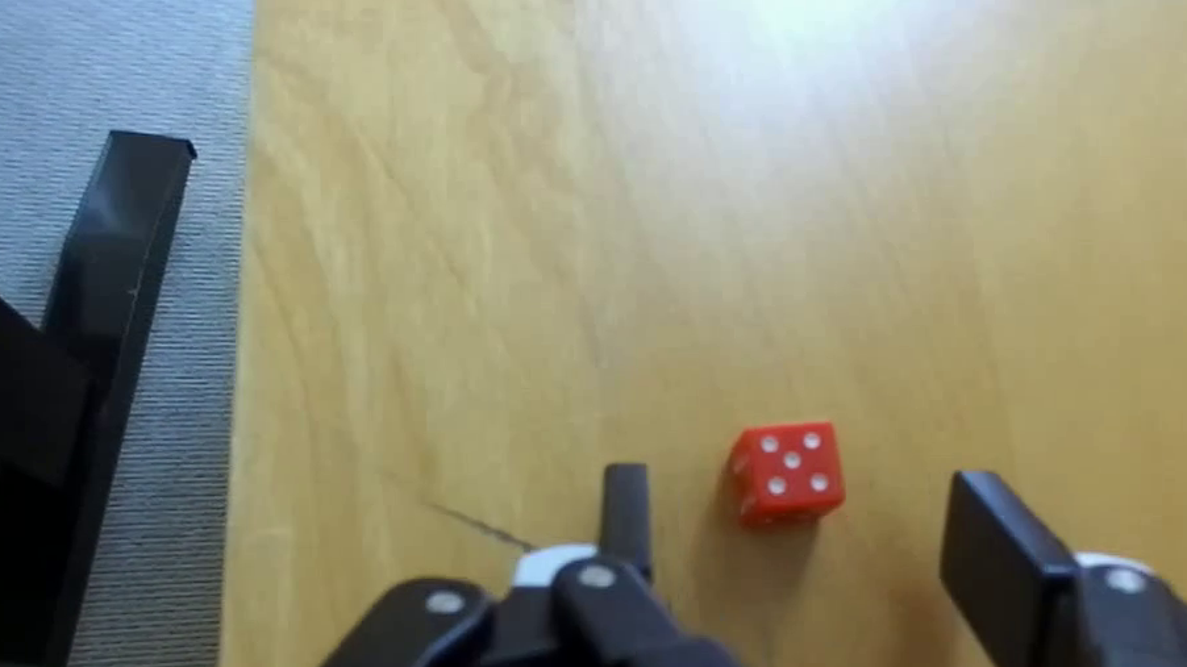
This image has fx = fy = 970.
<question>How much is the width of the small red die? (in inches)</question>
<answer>Approx. 0.7 inches.</answer>
